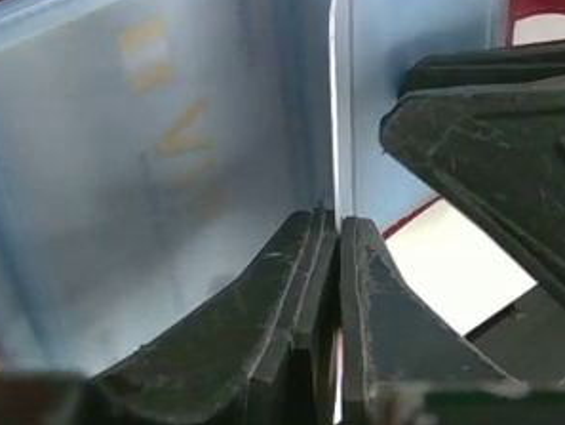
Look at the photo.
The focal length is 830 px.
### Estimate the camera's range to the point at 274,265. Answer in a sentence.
Judging by eye, the point at 274,265 is 11.3 cm from the camera.

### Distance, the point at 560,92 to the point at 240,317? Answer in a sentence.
Measured point to point, the point at 560,92 and the point at 240,317 are 8.8 cm apart.

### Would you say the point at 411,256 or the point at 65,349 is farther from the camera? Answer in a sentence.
Of the point at 411,256 and the point at 65,349, the one sitting further away is the point at 411,256.

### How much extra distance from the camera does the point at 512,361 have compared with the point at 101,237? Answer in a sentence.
Seen from the camera, the point at 512,361 lies further off than the point at 101,237 by about 17.2 cm.

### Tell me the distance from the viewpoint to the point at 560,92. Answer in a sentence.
Seen from the camera, the point at 560,92 lies at a depth of 15.3 cm.

